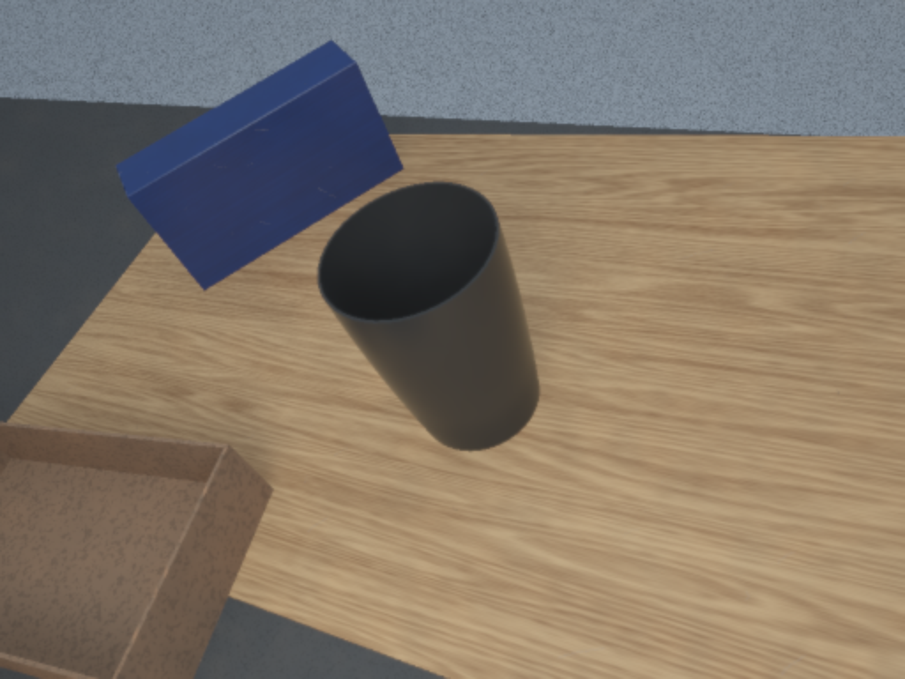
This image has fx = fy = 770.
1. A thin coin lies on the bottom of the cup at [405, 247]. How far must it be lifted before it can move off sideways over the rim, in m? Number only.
0.112
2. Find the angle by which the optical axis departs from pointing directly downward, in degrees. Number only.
43
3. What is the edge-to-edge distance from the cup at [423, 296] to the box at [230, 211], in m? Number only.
0.172
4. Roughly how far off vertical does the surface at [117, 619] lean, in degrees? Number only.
90
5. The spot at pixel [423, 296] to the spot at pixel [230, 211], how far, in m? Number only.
0.187
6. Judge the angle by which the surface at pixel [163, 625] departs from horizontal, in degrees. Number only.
90
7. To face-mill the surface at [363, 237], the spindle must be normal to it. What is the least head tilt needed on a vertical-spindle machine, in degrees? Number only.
89
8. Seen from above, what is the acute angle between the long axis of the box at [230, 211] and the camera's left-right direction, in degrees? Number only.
29
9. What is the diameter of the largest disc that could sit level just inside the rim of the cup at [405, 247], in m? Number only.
0.080
